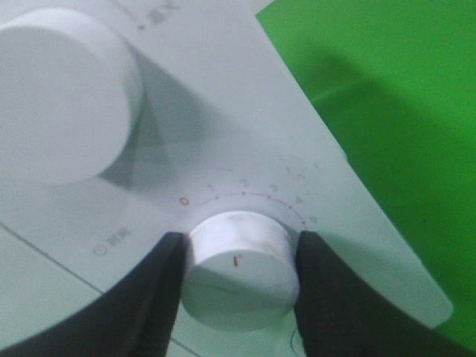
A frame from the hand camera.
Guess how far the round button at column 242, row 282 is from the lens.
Looking through the camera, the round button at column 242, row 282 is about 10.6 cm away.
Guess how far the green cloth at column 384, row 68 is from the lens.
Looking through the camera, the green cloth at column 384, row 68 is about 37.9 cm away.
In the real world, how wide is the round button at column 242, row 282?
From the image, the width of the round button at column 242, row 282 is estimated at 3.2 cm.
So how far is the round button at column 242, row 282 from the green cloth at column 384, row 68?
The real-world distance between the round button at column 242, row 282 and the green cloth at column 384, row 68 is approximately 33.6 cm.
